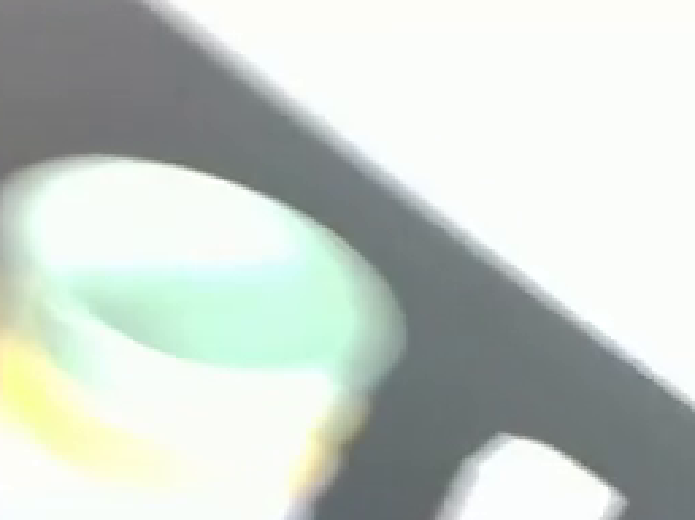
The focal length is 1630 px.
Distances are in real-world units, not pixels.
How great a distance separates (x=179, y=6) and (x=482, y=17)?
0.510 feet

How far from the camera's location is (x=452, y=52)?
64.9cm

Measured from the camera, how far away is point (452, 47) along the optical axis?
0.648 metres

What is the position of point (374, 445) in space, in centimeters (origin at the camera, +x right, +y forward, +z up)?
(0.9, 54.2, -6.2)

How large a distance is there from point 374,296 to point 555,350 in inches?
2.98

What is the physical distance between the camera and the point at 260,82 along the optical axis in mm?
737

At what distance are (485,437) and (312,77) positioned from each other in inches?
7.55

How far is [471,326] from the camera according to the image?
0.631 meters

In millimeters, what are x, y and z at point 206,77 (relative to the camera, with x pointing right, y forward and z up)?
(-62, 735, 80)

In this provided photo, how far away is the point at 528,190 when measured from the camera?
64.7 cm

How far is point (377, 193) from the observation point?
69.6 centimetres

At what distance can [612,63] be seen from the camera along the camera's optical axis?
615 mm

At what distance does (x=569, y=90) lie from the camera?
627 mm

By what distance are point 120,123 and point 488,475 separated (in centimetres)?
22.6

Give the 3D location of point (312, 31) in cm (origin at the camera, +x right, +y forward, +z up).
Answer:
(-1.4, 68.0, 9.3)

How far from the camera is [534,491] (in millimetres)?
548
